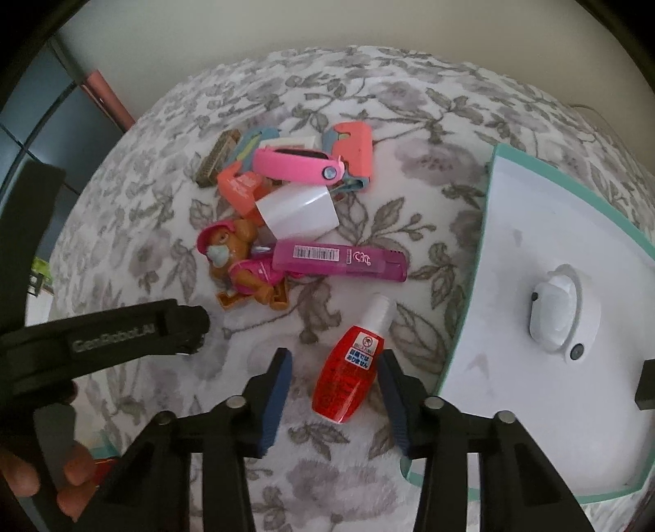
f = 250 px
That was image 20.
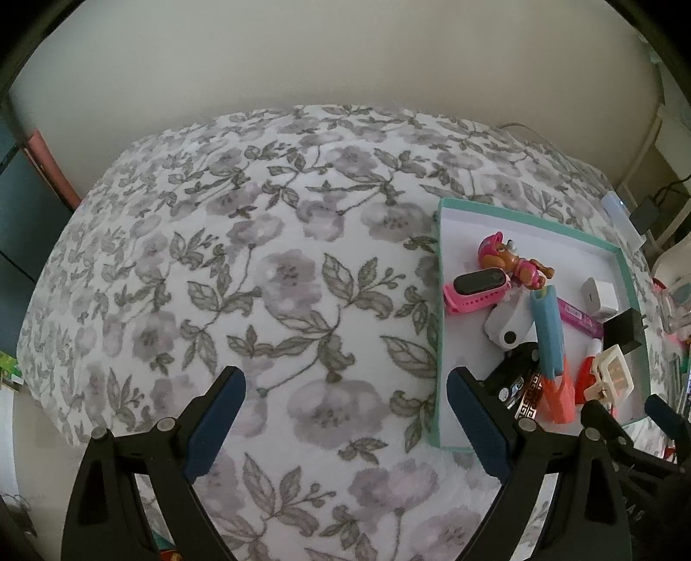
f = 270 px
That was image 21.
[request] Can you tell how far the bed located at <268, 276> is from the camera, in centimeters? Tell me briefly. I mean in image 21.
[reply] Looks like 25.1 centimetres.
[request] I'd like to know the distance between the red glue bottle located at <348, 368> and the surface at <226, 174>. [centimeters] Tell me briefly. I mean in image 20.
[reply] About 18.4 centimetres.
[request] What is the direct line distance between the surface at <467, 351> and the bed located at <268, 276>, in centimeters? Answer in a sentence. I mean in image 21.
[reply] They're about 19.4 centimetres apart.
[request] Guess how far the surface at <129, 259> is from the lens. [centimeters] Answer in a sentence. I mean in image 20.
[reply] It's 21.7 centimetres away.
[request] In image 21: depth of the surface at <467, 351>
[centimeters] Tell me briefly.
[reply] Approximately 20.3 centimetres.
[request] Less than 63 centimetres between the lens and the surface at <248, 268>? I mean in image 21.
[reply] Yep.
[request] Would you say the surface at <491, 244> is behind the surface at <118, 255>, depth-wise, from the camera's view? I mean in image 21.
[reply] Nope.
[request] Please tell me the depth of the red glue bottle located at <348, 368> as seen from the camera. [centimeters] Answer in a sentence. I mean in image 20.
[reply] It's roughly 12.4 centimetres from the lens.
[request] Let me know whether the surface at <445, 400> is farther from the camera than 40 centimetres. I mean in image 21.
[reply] Nope.
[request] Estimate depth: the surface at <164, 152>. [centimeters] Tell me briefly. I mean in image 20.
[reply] Depth: 28.2 centimetres.
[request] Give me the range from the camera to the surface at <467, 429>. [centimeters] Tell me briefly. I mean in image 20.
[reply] About 6.1 centimetres from the camera.
